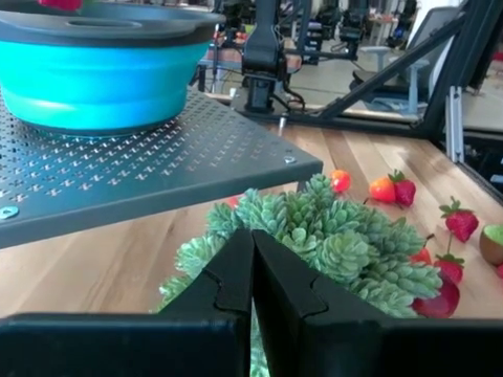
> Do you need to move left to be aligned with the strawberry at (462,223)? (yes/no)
no
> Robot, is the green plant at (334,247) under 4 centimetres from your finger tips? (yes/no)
no
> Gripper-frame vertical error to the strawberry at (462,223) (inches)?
4.8 inches down
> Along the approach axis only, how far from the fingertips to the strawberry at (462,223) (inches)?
10.9 inches
